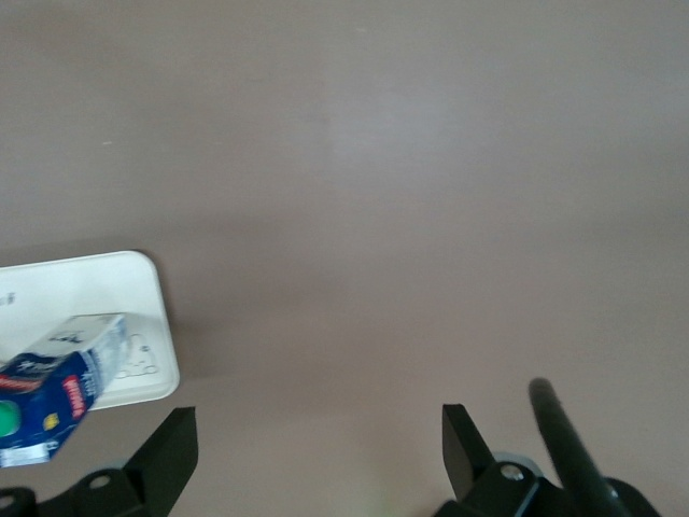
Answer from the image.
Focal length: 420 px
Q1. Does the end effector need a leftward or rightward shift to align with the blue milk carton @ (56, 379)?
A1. My answer: left.

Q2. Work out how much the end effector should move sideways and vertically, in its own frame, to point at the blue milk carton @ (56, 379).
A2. It's 283 millimetres to the left and 91 millimetres down.

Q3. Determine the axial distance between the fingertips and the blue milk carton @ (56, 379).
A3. Looks like 250 millimetres.

